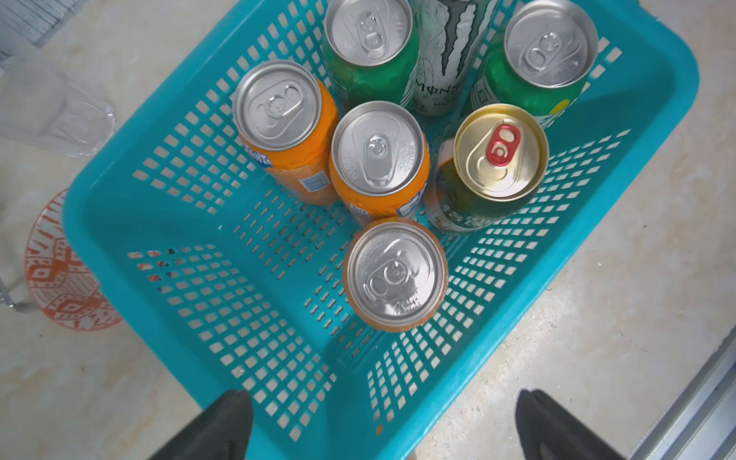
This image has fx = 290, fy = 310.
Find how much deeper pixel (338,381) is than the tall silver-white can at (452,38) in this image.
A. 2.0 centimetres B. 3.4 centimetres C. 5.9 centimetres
C
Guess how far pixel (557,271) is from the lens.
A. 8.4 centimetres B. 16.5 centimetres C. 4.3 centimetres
B
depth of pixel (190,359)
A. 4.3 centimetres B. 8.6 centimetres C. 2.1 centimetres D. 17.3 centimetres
D
